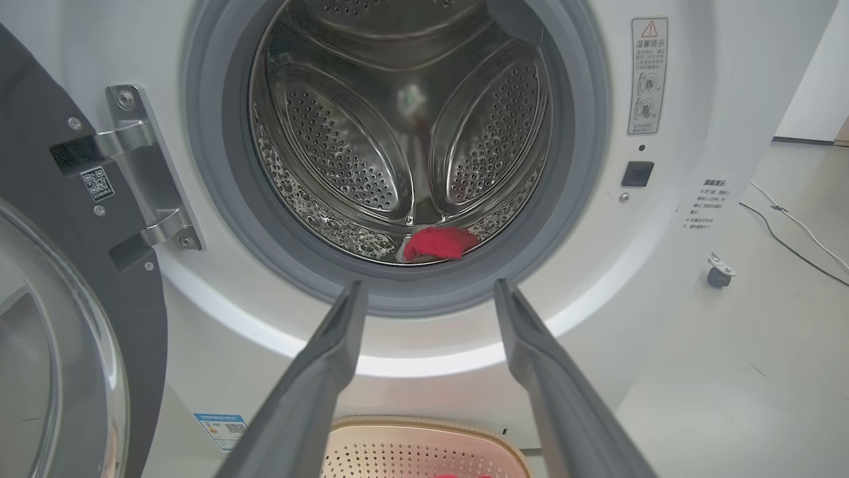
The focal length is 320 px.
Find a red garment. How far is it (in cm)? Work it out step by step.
Pixel: (443, 243)
Endpoints: (406, 245), (479, 241)
Apparent span = sqrt((479 - 406)^2 + (245 - 241)^2) = 73 px
Real span: about 8.0 cm
Depth = focal length * real span / apparent span = 320 * 8.0 / 73 = 35.1 cm
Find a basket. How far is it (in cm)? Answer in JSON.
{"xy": [381, 447], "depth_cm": 40.9}
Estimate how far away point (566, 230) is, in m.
0.278
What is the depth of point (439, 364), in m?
0.362
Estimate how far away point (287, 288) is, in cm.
31.4
